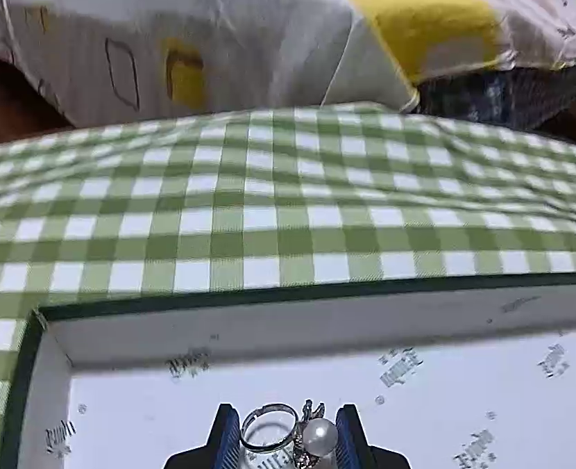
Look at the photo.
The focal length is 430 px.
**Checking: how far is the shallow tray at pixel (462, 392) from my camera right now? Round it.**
I'd estimate 0.14 m.

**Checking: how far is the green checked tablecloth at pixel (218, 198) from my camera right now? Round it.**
I'd estimate 0.20 m.

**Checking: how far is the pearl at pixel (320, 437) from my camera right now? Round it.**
I'd estimate 0.12 m.

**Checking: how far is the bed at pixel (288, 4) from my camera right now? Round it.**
I'd estimate 0.32 m.

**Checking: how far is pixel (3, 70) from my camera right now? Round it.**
I'd estimate 1.56 m.

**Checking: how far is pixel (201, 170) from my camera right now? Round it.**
I'd estimate 0.22 m.

